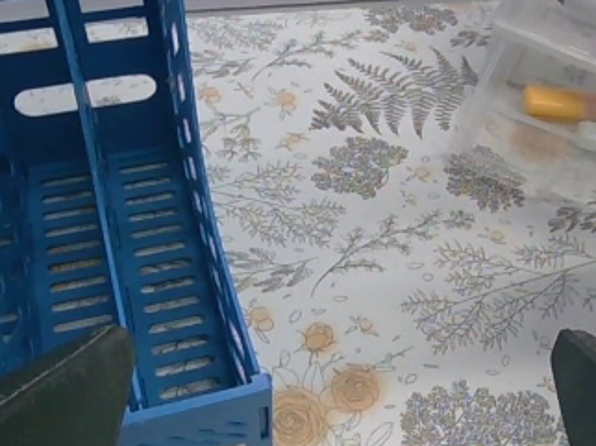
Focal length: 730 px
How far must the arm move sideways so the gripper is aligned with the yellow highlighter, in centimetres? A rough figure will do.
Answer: 15 right
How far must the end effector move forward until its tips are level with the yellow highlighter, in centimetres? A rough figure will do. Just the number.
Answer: 35
